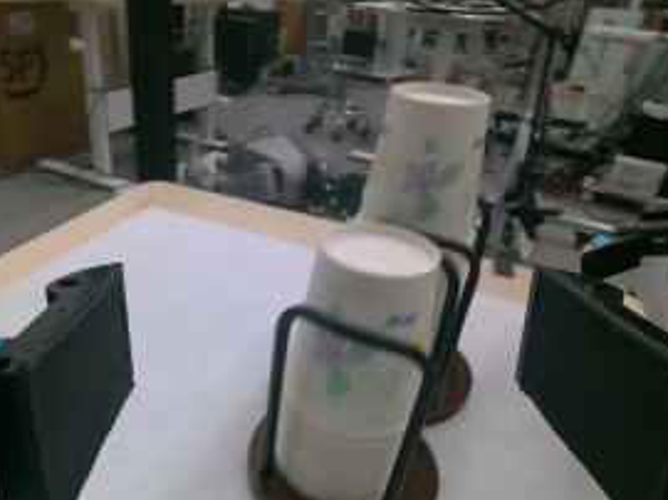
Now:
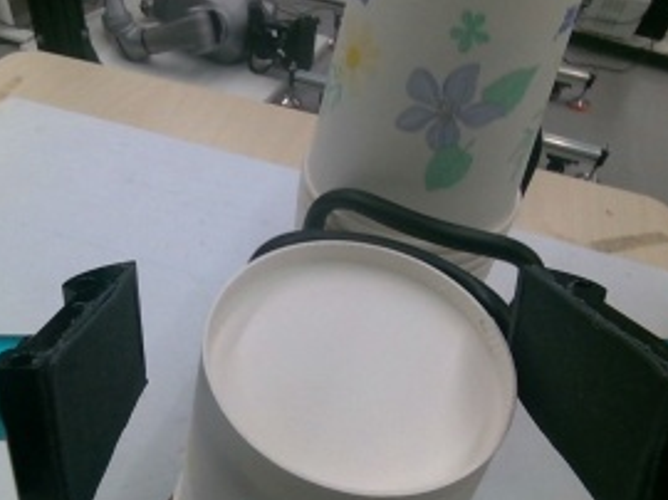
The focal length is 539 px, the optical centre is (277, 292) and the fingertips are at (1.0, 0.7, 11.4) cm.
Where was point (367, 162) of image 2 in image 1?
[389, 207]
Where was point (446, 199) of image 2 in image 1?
[429, 224]
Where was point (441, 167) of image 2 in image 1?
[424, 208]
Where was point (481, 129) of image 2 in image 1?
[441, 190]
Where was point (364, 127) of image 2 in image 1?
[387, 191]
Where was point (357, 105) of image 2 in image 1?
[384, 181]
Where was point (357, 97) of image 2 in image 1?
[384, 178]
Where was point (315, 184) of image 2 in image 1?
[364, 222]
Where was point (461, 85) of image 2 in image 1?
[429, 169]
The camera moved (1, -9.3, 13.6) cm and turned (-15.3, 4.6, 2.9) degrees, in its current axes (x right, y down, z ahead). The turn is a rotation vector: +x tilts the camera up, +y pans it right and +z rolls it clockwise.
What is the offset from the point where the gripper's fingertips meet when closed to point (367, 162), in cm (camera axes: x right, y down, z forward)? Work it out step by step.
In image 1: (389, 207)
Lens distortion: small
With the camera's turn undone = (389, 207) rotated by (15.3, -4.6, -2.9) degrees = (343, 46)
Disparity in y = 46 - 162 = -116 px
Pixels from centre = 46 - 292 = -246 px
Depth = (focal length * move down - pixels from centre * move ahead) / disparity = (539 * (-9.3) - (-246) * 13.6) / (-116) = (-5012.7 - (-3345.6)) / (-116) = -1667.1 / (-116) = 14.4 cm
Right of the camera = (x - centre x) * depth / focal length = (367 - 277) * 14.4 / 539 = 2.4 cm
Down from the camera = (y - centre y) * depth / focal length = (162 - 292) * 14.4 / 539 = -3.5 cm
Offset = (right, down, depth) - fingertips = (2.4, -3.5, 14.4) - (1.0, 0.7, 11.4) = (1.4, -4.2, 3.0) cm
Between the fingers? no
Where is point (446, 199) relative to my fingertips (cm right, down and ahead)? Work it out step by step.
In image 1: (429, 224)
Lens distortion: small
With the camera's turn undone = (429, 224) rotated by (15.3, -4.6, -2.9) degrees = (385, 65)
Disparity in y = 65 - 199 = -134 px
Pixels from centre = 65 - 292 = -227 px
Depth = (focal length * move down - pixels from centre * move ahead) / disparity = (539 * (-9.3) - (-227) * 13.6) / (-134) = (-5012.7 - (-3087.2)) / (-134) = -1925.5 / (-134) = 14.4 cm
Right of the camera = (x - centre x) * depth / focal length = (446 - 277) * 14.4 / 539 = 4.5 cm
Down from the camera = (y - centre y) * depth / focal length = (199 - 292) * 14.4 / 539 = -2.5 cm
Offset = (right, down, depth) - fingertips = (4.5, -2.5, 14.4) - (1.0, 0.7, 11.4) = (3.5, -3.2, 3.0) cm
Between the fingers? no
